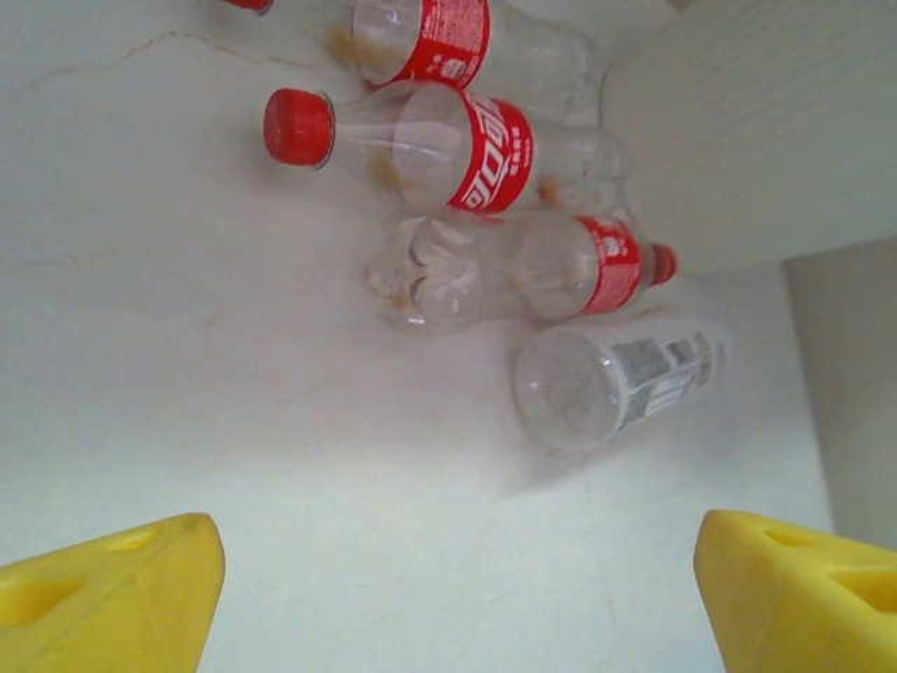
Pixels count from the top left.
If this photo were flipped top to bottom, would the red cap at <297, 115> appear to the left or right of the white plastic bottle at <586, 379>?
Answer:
left
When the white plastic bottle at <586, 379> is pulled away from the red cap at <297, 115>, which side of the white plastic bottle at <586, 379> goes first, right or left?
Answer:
right
